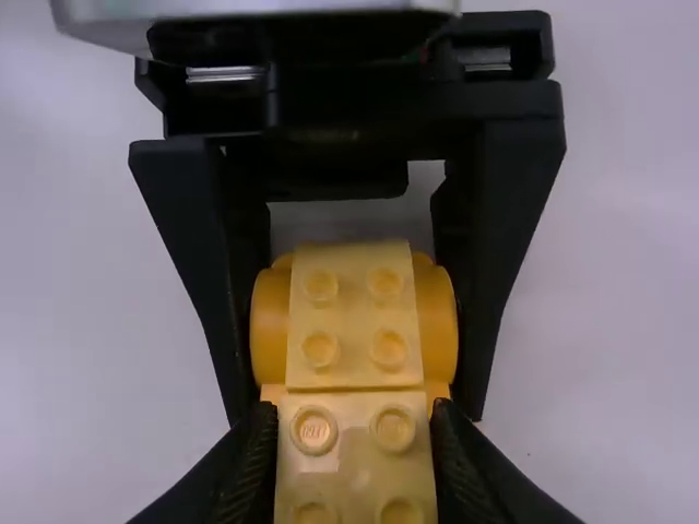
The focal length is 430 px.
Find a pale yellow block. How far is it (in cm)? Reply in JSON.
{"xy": [363, 474], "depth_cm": 8.5}
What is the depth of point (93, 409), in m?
0.132
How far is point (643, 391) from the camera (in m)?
0.132
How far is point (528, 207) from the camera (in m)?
0.099
